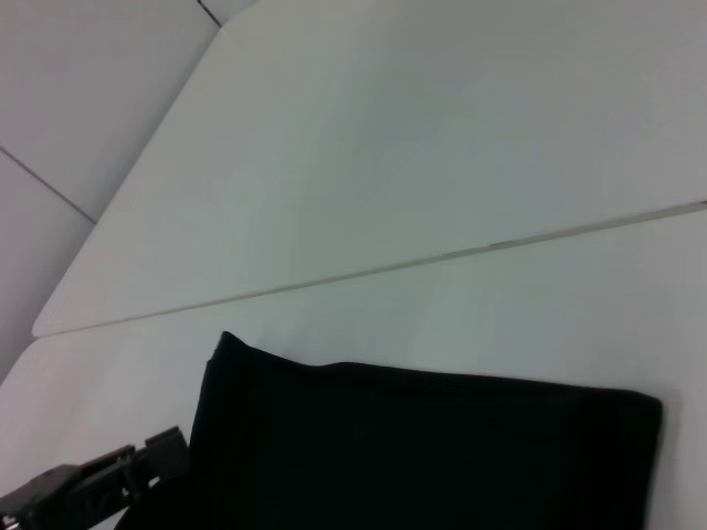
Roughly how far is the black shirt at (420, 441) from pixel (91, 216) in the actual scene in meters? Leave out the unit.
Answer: 0.687
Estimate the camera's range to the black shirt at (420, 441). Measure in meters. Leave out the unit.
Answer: 0.331
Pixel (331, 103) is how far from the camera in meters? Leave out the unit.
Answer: 0.651
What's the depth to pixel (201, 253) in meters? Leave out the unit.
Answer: 0.623
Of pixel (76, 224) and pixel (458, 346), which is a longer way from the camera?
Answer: pixel (76, 224)
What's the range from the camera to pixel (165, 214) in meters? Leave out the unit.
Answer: 0.737
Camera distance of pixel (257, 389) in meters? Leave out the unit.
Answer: 0.431
